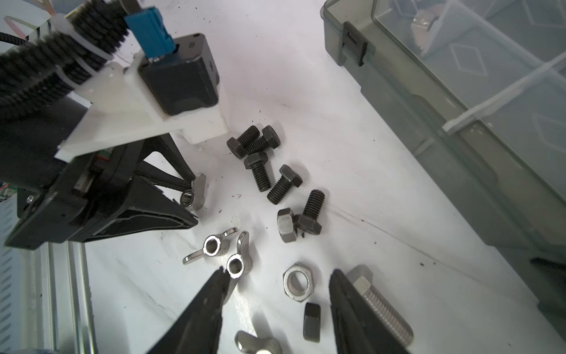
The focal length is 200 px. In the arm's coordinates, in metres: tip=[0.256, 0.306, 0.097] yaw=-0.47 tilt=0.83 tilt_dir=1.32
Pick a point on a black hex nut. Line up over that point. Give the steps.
Black hex nut: pixel (312, 321)
Going straight down, the gripper lands at: (294, 263)
Gap right in the image ~ 0.013 m
Gap up in the image ~ -0.035 m
Image right, in the arm's axes = (cos(yaw), sin(yaw)) = (cos(-0.47), sin(-0.47)) = (0.892, -0.453)
Image up, in the arm's axes = (-sin(yaw), cos(yaw)) = (0.453, 0.892)
Move = gap right * image right + gap up * image up = 0.013 * (0.892, -0.453) + (-0.035) * (0.453, 0.892) = (-0.004, -0.037) m
Target = tip + move = (0.256, 0.306) + (-0.004, -0.037) = (0.252, 0.269) m
Length of the move = sqrt((-0.004)**2 + (-0.037)**2) = 0.037 m
Lined up already (within 0.02 m)? 0.037 >= 0.02, so no
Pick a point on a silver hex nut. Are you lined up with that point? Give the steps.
Silver hex nut: pixel (297, 283)
Going straight down, the gripper lands at: (294, 263)
Gap right in the image ~ 0.001 m
Gap up in the image ~ -0.015 m
Image right, in the arm's axes = (cos(yaw), sin(yaw)) = (cos(-0.47), sin(-0.47)) = (0.892, -0.453)
Image up, in the arm's axes = (-sin(yaw), cos(yaw)) = (0.453, 0.892)
Move = gap right * image right + gap up * image up = 0.001 * (0.892, -0.453) + (-0.015) * (0.453, 0.892) = (-0.006, -0.014) m
Target = tip + move = (0.256, 0.306) + (-0.006, -0.014) = (0.250, 0.292) m
Length of the move = sqrt((-0.006)**2 + (-0.014)**2) = 0.015 m
Lined up (within 0.02 m)? 0.015 < 0.02, so yes
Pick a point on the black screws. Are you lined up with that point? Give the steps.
Black screws: pixel (260, 171)
Going straight down, the gripper lands at: (294, 263)
Gap right in the image ~ -0.030 m
Gap up in the image ~ 0.076 m
Image right, in the arm's axes = (cos(yaw), sin(yaw)) = (cos(-0.47), sin(-0.47)) = (0.892, -0.453)
Image up, in the arm's axes = (-sin(yaw), cos(yaw)) = (0.453, 0.892)
Move = gap right * image right + gap up * image up = -0.030 * (0.892, -0.453) + 0.076 * (0.453, 0.892) = (0.008, 0.081) m
Target = tip + move = (0.256, 0.306) + (0.008, 0.081) = (0.264, 0.387) m
Length of the move = sqrt(0.008**2 + 0.081**2) = 0.081 m
Lined up (within 0.02 m)? 0.081 >= 0.02, so no
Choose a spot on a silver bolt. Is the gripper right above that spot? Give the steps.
Silver bolt: pixel (379, 303)
Going straight down, the gripper lands at: (294, 263)
Gap right in the image ~ 0.061 m
Gap up in the image ~ -0.022 m
Image right, in the arm's axes = (cos(yaw), sin(yaw)) = (cos(-0.47), sin(-0.47)) = (0.892, -0.453)
Image up, in the arm's axes = (-sin(yaw), cos(yaw)) = (0.453, 0.892)
Move = gap right * image right + gap up * image up = 0.061 * (0.892, -0.453) + (-0.022) * (0.453, 0.892) = (0.044, -0.047) m
Target = tip + move = (0.256, 0.306) + (0.044, -0.047) = (0.300, 0.259) m
Length of the move = sqrt(0.044**2 + (-0.047)**2) = 0.064 m
Lined up (within 0.02 m)? 0.064 >= 0.02, so no
